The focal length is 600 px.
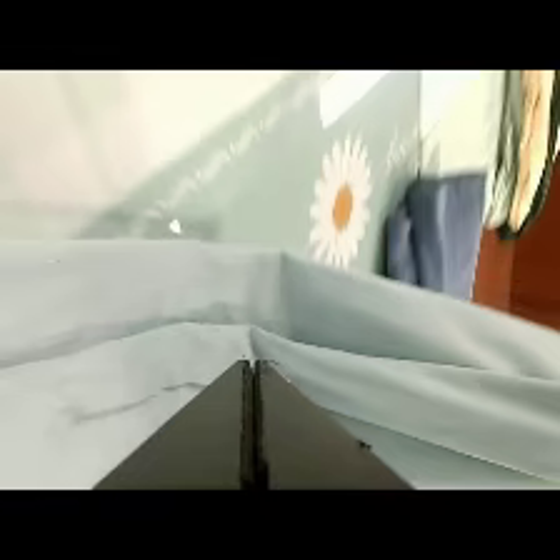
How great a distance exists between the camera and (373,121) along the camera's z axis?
54.1cm

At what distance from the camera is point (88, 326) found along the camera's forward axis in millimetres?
307

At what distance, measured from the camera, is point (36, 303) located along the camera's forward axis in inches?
10.93

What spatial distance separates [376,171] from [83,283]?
35.4 centimetres

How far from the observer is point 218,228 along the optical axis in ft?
1.264

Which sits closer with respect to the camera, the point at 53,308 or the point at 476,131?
the point at 53,308

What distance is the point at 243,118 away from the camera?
14.84 inches

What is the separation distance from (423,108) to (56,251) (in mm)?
478

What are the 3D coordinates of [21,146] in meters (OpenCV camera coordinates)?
(-0.101, -0.061, 0.253)

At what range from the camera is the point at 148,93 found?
30.5 cm

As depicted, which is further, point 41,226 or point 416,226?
point 416,226

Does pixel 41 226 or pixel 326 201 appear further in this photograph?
pixel 326 201

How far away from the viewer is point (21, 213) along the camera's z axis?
10.34 inches

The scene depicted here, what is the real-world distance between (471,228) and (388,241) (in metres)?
0.128

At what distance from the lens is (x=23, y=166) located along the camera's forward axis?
0.842 ft

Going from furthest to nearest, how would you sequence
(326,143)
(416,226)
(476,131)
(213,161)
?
(476,131) > (416,226) > (326,143) > (213,161)

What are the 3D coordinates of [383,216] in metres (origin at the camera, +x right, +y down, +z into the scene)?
(0.125, -0.075, 0.612)

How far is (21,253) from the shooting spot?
26.6 centimetres

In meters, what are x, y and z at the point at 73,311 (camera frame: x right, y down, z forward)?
(-0.093, 0.011, 0.297)

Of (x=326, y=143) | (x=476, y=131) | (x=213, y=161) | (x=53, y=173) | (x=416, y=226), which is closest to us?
(x=53, y=173)

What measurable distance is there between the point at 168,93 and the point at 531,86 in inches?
30.67

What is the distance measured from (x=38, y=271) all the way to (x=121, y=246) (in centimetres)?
5.0

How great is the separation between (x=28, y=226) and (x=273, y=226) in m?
0.207
